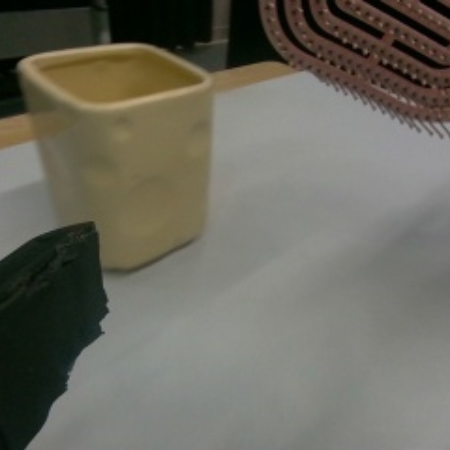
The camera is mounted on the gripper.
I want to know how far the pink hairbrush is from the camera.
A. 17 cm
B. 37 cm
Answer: A
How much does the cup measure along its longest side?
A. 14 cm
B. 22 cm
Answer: A
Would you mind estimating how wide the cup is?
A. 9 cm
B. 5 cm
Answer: A
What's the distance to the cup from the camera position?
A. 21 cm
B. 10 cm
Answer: A
